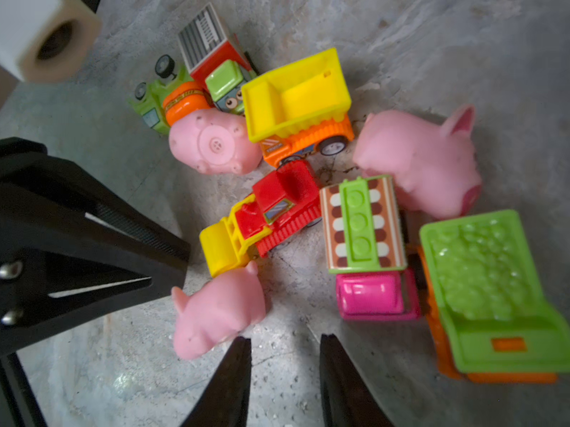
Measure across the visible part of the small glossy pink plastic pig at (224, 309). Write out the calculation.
Actual size ≈ 4.4 cm
Opposite edges: (175, 326), (264, 296)
Apparent size = √((264 - 175)² + (326 - 296)²) = 94 px
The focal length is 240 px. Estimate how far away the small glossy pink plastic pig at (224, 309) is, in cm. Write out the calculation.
Distance from the camera = focal length · actual size / apparent size = 240 · 4.4 / 94 = 11.2 cm
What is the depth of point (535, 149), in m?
0.086
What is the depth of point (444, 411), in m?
0.087
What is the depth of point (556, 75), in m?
0.087
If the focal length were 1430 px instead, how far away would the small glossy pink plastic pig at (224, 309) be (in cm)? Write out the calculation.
Distance from the camera = focal length · actual size / apparent size = 1430 · 4.4 / 94 = 66.9 cm
